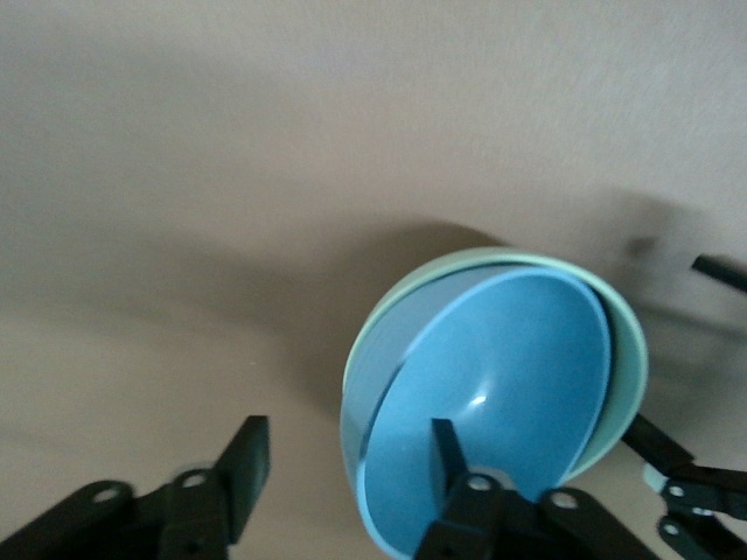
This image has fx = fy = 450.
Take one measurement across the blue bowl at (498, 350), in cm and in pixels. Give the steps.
Actual size: about 12.0 cm
Opposite edges: (343, 454), (608, 333)
Size in pixels = sqrt((608 - 343)^2 + (454 - 333)^2) = 291 px
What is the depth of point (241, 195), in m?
0.22
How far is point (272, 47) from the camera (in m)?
0.19
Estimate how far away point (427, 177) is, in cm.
21.3
